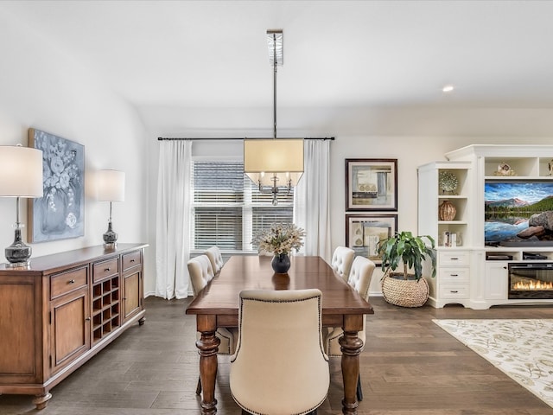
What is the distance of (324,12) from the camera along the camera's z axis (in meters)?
2.38

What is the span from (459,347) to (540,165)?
342cm

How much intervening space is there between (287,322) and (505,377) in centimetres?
221

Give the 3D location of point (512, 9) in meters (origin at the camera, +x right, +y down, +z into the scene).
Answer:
(1.76, -1.47, 2.35)

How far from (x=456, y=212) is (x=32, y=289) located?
5109 millimetres

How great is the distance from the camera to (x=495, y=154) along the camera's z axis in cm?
434

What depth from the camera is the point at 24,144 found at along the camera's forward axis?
2.62m

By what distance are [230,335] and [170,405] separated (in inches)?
23.9

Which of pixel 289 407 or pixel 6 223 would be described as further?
pixel 6 223

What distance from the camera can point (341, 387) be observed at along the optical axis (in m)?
2.39

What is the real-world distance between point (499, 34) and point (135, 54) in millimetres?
3289

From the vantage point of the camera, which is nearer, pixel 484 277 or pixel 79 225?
pixel 79 225

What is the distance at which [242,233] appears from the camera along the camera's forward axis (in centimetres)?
501

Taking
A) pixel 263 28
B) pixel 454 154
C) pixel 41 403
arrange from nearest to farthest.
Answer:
pixel 41 403
pixel 263 28
pixel 454 154

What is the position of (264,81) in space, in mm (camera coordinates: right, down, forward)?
(-136, -1465, 3676)

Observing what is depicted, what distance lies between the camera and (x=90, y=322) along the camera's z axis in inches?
106

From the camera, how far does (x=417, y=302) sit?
4.30m

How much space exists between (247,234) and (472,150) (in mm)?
3449

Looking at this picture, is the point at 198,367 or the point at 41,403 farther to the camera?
the point at 198,367

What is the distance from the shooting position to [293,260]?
3.47 meters

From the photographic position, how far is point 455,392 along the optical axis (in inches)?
92.4

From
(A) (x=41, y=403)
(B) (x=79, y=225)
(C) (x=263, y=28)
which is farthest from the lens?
(B) (x=79, y=225)

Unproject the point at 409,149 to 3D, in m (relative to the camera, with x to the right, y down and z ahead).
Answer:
(2.08, -0.91, 4.93)
